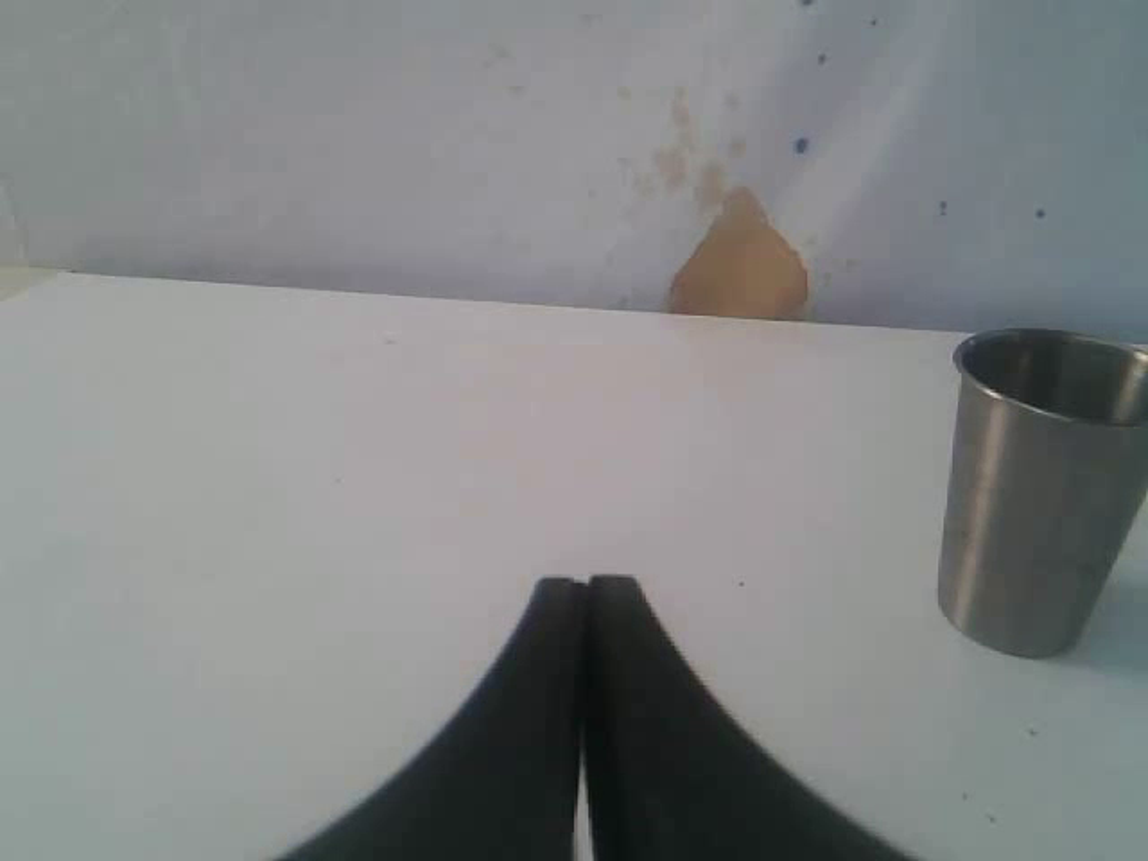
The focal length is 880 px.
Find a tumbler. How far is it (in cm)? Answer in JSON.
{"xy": [1039, 488], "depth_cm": 32.7}
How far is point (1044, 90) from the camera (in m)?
0.627
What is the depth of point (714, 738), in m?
0.078
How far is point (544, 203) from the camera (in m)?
0.702
